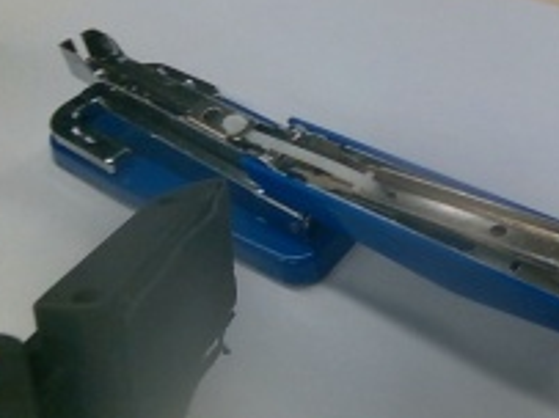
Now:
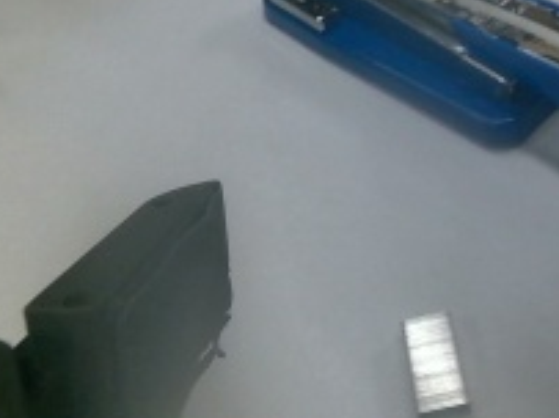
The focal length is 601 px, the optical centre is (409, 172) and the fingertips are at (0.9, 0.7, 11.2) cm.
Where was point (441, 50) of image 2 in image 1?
[236, 188]
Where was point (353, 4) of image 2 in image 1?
[145, 144]
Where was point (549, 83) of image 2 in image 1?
[341, 217]
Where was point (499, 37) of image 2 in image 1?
[288, 173]
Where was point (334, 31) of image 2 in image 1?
[126, 173]
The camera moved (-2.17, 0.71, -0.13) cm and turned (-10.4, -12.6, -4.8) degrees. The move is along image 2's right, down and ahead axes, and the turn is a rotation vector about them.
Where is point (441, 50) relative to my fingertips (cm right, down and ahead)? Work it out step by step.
Same point in image 1: (236, 188)
Lens distortion: small
Without the rotation = (236, 188) rotated by (10.4, 12.6, 4.8) degrees = (375, 71)
Disparity in x = 375 - 441 = -66 px
Pixels from centre = 375 - 409 = -34 px
Depth = (focal length · move right - pixels from centre · move ahead) / disparity = (601 · (-2.17) - (-34) · (-0.13)) / (-66) = (-1304.17 - 4.42) / (-66) = -1308.59 / (-66) = 19.8 cm
Right of the camera = (x - centre x) · depth / focal length = (441 - 409) · 19.8 / 601 = 1.1 cm
Down from the camera = (y - centre y) · depth / focal length = (50 - 172) · 19.8 / 601 = -4.0 cm
From the fingertips = (right, down, depth) - fingertips = (1.1, -4.0, 19.8) - (0.9, 0.7, 11.2) = (0.2, -4.7, 8.6) cm
Between the fingers? no
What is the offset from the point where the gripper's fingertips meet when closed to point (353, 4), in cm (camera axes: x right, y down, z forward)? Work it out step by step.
Same point in image 1: (145, 144)
Lens distortion: small
Without the rotation = (145, 144) rotated by (10.4, 12.6, 4.8) degrees = (294, 22)
Disparity in x = 294 - 353 = -59 px
Pixels from centre = 294 - 409 = -115 px
Depth = (focal length · move right - pixels from centre · move ahead) / disparity = (601 · (-2.17) - (-115) · (-0.13)) / (-59) = (-1304.17 - 14.95) / (-59) = -1319.12 / (-59) = 22.4 cm
Right of the camera = (x - centre x) · depth / focal length = (353 - 409) · 22.4 / 601 = -2.1 cm
Down from the camera = (y - centre y) · depth / focal length = (4 - 172) · 22.4 / 601 = -6.3 cm
From the fingertips = (right, down, depth) - fingertips = (-2.1, -6.3, 22.4) - (0.9, 0.7, 11.2) = (-3.0, -7.0, 11.2) cm
Between the fingers? no
